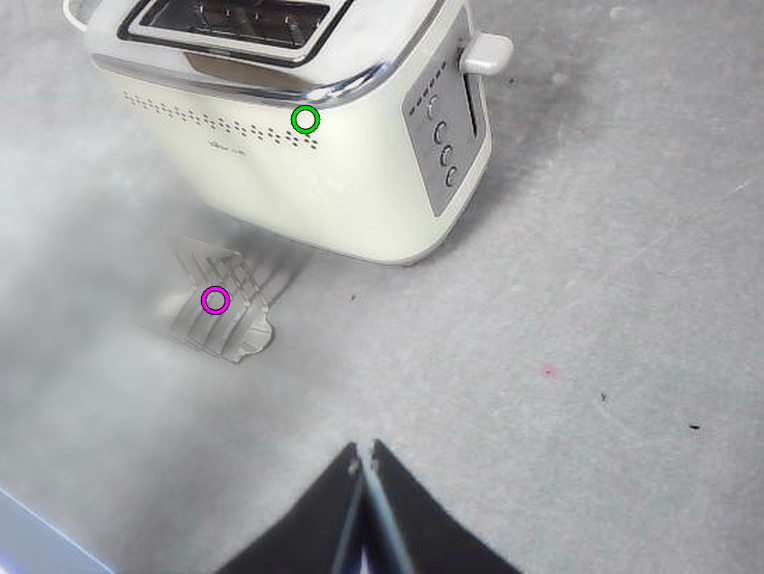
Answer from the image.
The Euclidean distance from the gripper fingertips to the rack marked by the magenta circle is 16.8 in.
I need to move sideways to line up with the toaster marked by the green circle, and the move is 1.3 in to the left.
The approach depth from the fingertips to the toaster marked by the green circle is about 10.6 in.
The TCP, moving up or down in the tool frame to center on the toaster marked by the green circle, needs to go 2.2 in up.
